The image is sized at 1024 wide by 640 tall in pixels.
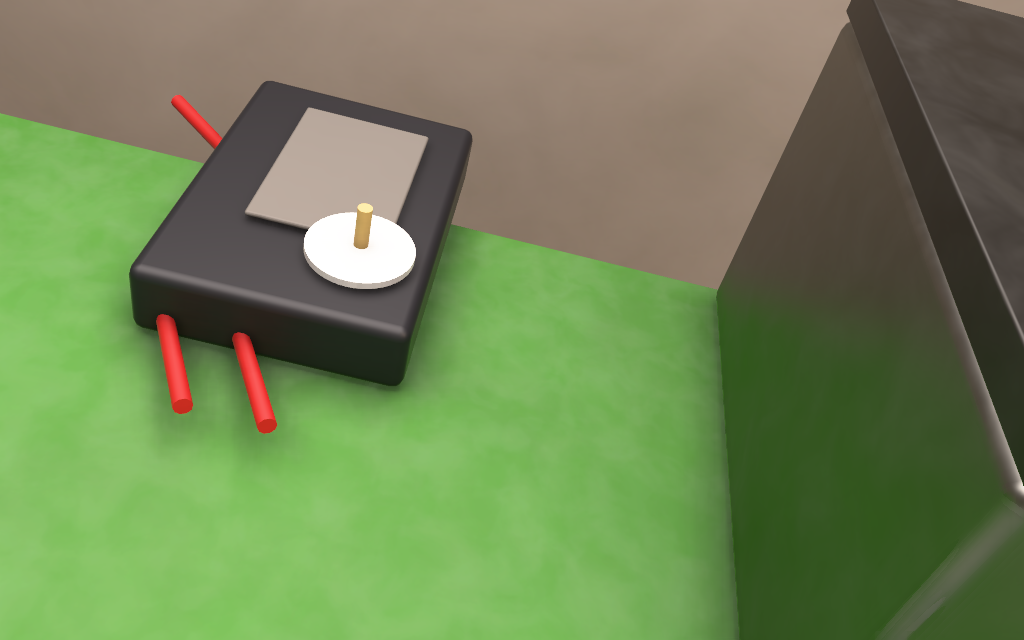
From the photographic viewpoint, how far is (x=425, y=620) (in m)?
0.597

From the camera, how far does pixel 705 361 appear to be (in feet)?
2.762

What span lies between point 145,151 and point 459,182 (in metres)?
0.313

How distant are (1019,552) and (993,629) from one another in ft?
0.195

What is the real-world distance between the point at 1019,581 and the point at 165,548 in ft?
1.607

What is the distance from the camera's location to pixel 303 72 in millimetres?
1830

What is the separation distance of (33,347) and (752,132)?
56.44 inches

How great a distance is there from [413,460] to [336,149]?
0.314m

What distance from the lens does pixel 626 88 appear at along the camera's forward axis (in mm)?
1766

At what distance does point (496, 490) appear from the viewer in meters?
0.686

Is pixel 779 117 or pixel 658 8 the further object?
pixel 779 117

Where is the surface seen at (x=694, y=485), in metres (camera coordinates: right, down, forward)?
(0.145, 0.132, 0.729)

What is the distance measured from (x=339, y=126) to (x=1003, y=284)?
0.618 metres

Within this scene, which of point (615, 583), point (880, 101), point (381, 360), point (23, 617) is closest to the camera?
point (23, 617)

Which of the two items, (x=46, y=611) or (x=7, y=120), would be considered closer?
(x=46, y=611)

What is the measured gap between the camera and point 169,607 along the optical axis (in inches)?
22.37

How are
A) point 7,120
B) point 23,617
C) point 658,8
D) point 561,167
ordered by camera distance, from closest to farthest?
point 23,617
point 7,120
point 658,8
point 561,167

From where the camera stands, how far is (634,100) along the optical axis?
1.780 m

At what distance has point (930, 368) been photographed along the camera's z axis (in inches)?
18.02

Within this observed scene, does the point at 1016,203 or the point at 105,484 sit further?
the point at 105,484

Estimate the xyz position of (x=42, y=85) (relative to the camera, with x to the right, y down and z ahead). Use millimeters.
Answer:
(-988, -493, 1926)

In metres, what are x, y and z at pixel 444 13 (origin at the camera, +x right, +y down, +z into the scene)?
(-0.126, -0.574, 1.713)

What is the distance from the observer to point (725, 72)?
1.720 m
